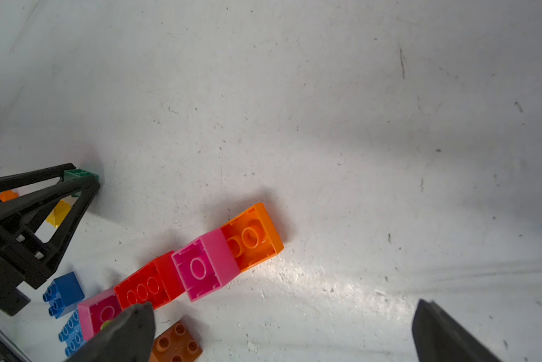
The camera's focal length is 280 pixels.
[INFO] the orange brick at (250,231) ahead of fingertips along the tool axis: 8.2 cm
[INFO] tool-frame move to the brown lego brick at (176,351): left by 8.3 cm; down by 12.8 cm; forward by 6.6 cm
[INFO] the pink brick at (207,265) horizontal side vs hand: left
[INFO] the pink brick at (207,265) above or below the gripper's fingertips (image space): above
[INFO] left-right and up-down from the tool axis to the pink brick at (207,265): left by 4.8 cm; down by 4.2 cm
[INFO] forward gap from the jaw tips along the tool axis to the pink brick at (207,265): 6.4 cm
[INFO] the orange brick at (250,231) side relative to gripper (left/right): left
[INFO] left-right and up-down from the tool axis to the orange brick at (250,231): left by 2.3 cm; down by 3.2 cm
